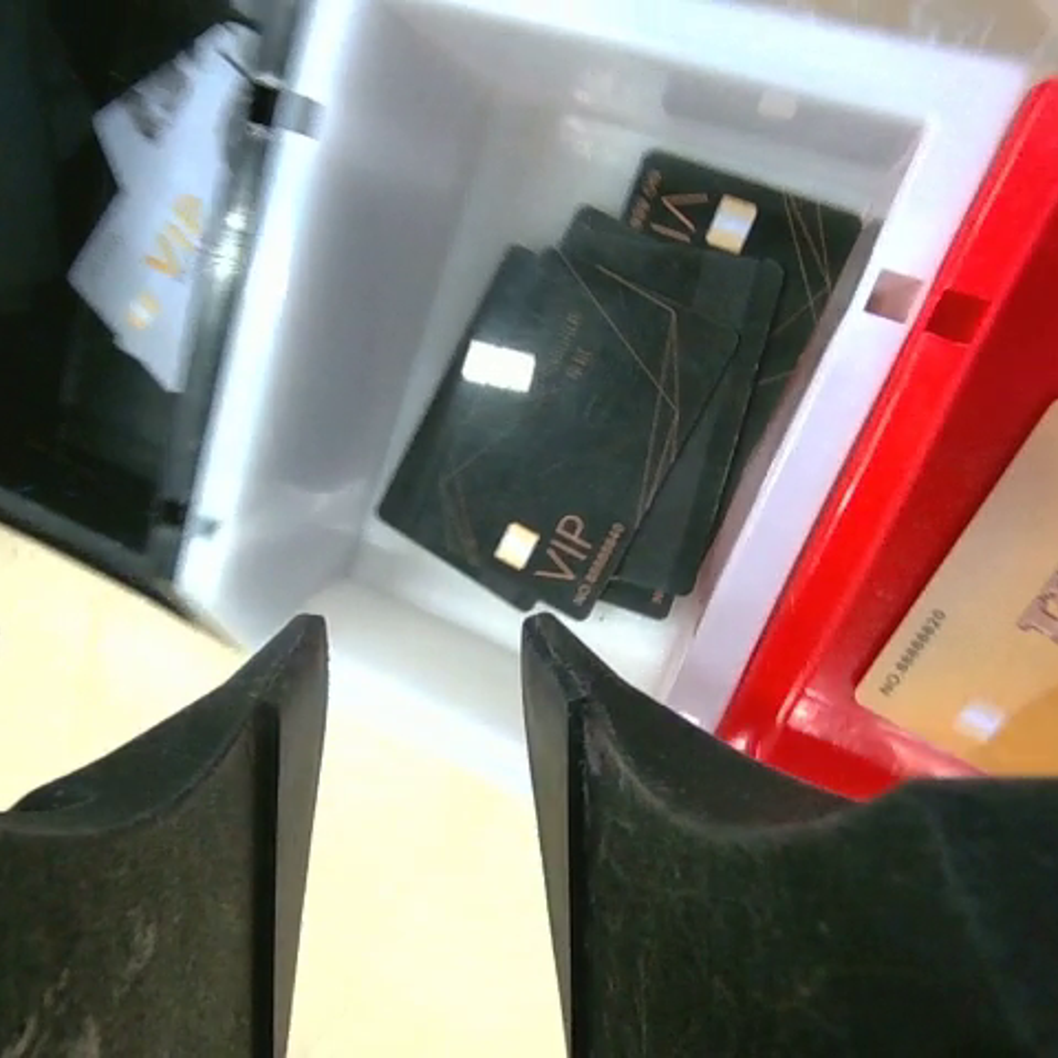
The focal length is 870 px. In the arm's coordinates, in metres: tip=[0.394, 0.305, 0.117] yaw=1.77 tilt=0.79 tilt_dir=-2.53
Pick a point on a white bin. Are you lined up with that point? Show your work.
White bin: pixel (395, 199)
Spot straight below the gripper: (562, 537)
Error right in the picture ~ -0.034 m
Error up in the picture ~ 0.085 m
Picture right, in the arm's axes = (cos(yaw), sin(yaw)) = (cos(1.77), sin(1.77)) = (-0.198, 0.980)
Picture up, in the arm's axes = (-sin(yaw), cos(yaw)) = (-0.980, -0.198)
Move = error right * picture right + error up * picture up = -0.034 * (-0.198, 0.980) + 0.085 * (-0.980, -0.198) = (-0.077, -0.050) m
Target = tip + move = (0.394, 0.305) + (-0.077, -0.050) = (0.317, 0.255) m
Length of the move = sqrt((-0.077)**2 + (-0.050)**2) = 0.092 m
Lined up (within 0.02 m)? 0.092 >= 0.02, so no
